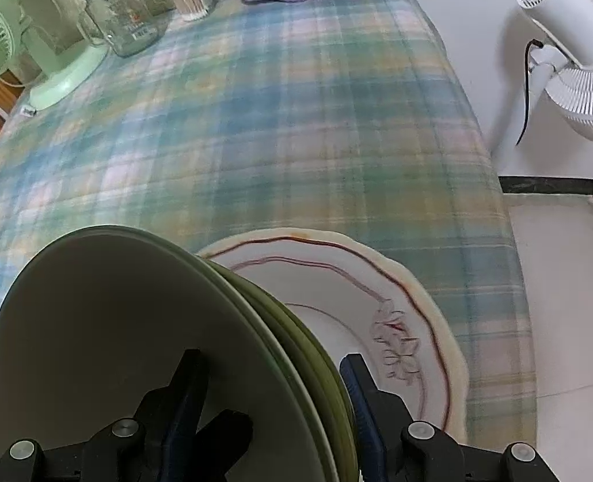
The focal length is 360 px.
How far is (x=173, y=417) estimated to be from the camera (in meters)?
0.077

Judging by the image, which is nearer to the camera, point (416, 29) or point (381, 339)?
point (381, 339)

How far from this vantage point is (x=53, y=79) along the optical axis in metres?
0.447

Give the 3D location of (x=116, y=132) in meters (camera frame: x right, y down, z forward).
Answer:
(-0.205, -0.130, 0.360)

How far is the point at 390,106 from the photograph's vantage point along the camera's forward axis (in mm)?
298

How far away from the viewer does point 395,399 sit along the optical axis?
0.089 m

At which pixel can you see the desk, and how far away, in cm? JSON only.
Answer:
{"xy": [253, 120], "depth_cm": 31.9}

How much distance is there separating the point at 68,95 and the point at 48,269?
1.673 ft

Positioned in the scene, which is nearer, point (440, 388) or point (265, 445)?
point (265, 445)

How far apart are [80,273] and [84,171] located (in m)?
0.310

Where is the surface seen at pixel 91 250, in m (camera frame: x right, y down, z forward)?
(-0.060, 0.002, 0.091)

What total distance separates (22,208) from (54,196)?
0.216ft

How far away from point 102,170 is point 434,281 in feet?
1.102

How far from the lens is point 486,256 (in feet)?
0.737

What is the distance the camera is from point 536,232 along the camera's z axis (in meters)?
0.950

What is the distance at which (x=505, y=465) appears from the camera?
0.196ft

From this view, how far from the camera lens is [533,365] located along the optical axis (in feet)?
0.624

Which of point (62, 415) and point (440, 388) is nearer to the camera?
point (62, 415)
